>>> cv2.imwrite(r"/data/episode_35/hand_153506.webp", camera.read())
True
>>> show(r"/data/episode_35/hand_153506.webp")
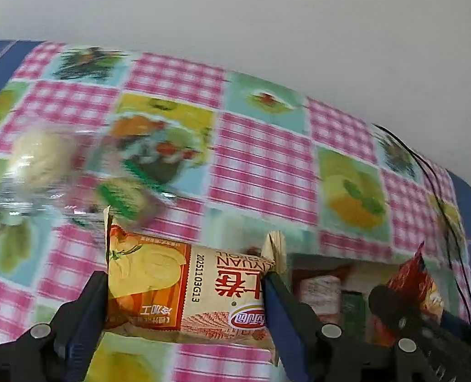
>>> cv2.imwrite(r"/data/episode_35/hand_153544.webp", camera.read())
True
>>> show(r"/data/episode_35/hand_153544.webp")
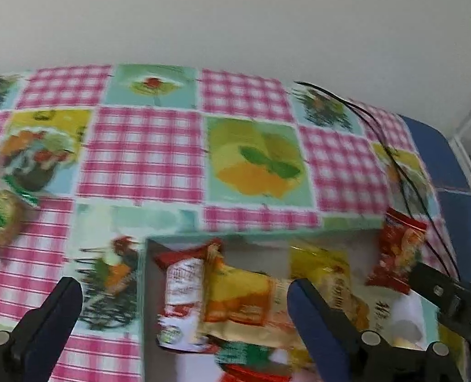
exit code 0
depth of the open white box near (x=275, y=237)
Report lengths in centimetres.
~23.6 centimeters
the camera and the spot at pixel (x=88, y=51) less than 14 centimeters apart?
no
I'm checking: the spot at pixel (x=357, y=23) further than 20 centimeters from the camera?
yes
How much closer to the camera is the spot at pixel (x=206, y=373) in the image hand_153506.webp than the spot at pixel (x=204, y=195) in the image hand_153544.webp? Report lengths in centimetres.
7.8 centimeters
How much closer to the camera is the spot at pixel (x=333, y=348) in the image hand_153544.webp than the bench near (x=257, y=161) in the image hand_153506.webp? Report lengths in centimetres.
23.0 centimeters
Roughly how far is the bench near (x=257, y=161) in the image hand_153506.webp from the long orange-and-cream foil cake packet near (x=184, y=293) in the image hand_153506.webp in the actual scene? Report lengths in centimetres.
~22.1 centimeters
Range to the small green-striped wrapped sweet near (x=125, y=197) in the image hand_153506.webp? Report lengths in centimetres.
~21.8 centimeters
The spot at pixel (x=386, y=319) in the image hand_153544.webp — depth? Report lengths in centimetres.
~22.0 centimeters
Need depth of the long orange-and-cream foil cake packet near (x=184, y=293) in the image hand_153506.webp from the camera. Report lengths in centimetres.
~9.7 centimeters
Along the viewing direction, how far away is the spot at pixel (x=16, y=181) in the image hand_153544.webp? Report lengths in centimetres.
~21.8 centimeters
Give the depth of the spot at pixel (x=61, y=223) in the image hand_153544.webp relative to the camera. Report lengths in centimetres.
~21.5 centimeters
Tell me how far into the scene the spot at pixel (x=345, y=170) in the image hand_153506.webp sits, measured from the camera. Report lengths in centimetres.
~34.4 centimeters
